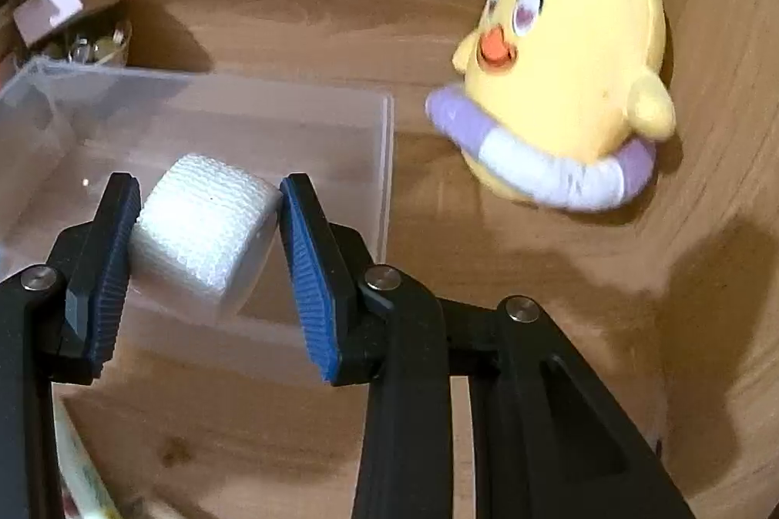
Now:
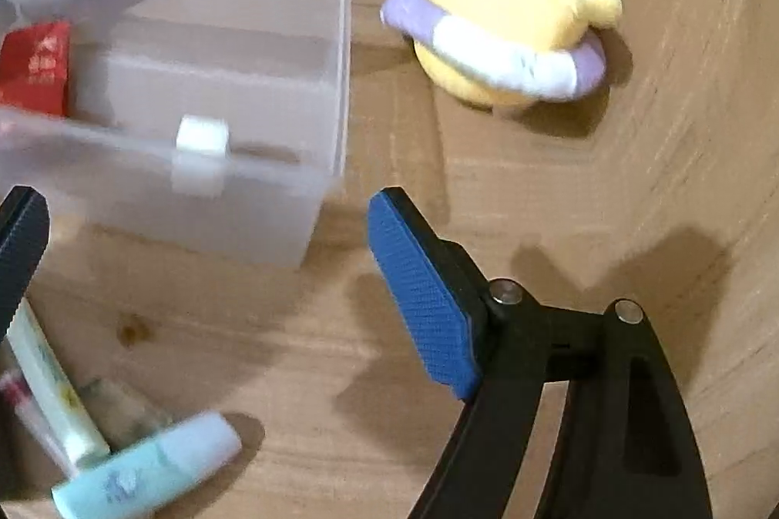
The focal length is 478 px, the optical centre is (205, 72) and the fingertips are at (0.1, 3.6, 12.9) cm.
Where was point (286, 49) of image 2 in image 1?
[328, 161]
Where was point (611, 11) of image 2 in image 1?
[664, 124]
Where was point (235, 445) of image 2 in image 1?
out of view
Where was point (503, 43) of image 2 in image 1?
[551, 158]
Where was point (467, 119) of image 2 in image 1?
[512, 216]
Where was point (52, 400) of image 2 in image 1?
out of view
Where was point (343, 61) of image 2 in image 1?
[385, 179]
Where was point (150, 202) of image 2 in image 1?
[191, 325]
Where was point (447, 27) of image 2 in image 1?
[494, 142]
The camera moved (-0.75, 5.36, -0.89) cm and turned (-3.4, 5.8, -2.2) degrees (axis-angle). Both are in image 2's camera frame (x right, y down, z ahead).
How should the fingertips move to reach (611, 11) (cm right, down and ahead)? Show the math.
Same point in image 1: (664, 124)
Lens distortion: too large to triangulate
Depth by eye ≈ 16.5 cm
Right of the camera ≈ 19.4 cm
Down from the camera ≈ -2.9 cm
Offset = (right, down, depth) - fingertips = (19.4, -2.9, 16.5) - (0.1, 3.6, 12.9) = (19.3, -6.5, 3.6) cm
Between the fingers? no
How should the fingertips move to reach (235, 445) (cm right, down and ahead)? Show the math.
Same point in image 1: out of view, so can't triangulate
Depth by eye ≈ 13.9 cm
Right of the camera ≈ 1.1 cm
Down from the camera ≈ 14.1 cm
Offset = (right, down, depth) - fingertips = (1.1, 14.1, 13.9) - (0.1, 3.6, 12.9) = (1.0, 10.5, 1.0) cm
Between the fingers? no
